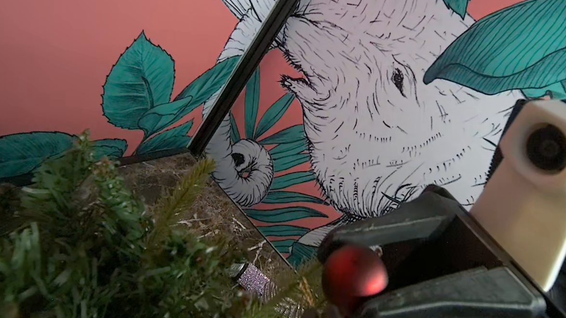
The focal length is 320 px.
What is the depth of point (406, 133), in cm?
70.7
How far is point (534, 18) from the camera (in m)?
0.601
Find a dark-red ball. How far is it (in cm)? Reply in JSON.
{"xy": [354, 277], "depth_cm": 11.7}
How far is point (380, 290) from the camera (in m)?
0.118
